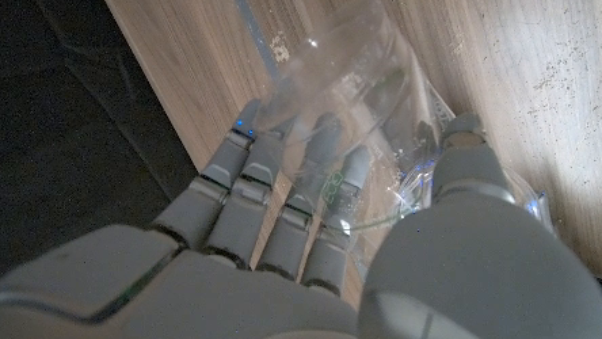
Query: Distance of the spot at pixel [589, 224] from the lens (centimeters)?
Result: Roughly 35 centimeters.
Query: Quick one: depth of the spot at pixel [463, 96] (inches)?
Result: That's 14 inches.
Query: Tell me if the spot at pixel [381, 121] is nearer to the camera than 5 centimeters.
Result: No.
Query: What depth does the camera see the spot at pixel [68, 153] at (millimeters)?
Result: Roughly 475 millimeters.
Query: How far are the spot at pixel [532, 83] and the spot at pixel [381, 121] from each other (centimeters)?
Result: Estimated: 33 centimeters.
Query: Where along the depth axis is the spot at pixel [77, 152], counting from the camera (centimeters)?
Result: 49 centimeters or so.
